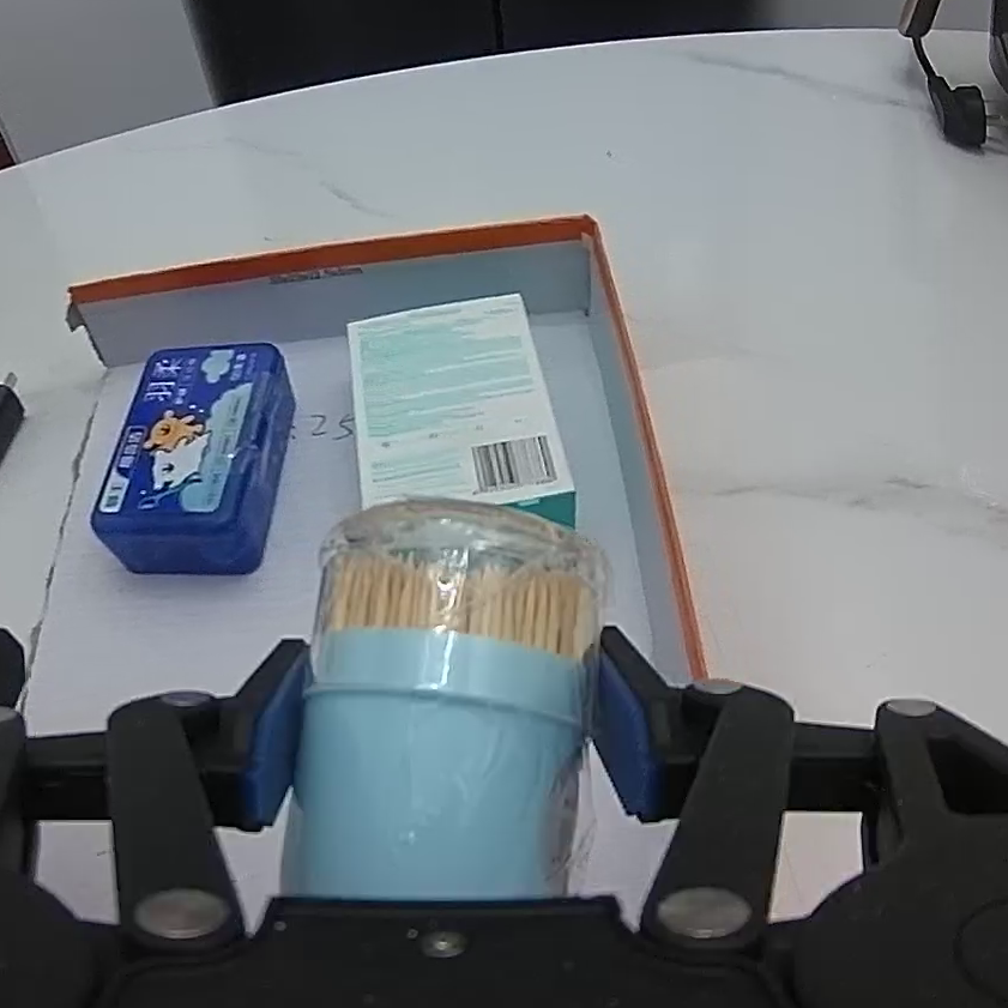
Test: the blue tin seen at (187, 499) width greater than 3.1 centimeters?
Yes
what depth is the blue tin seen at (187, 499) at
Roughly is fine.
About 30 centimeters
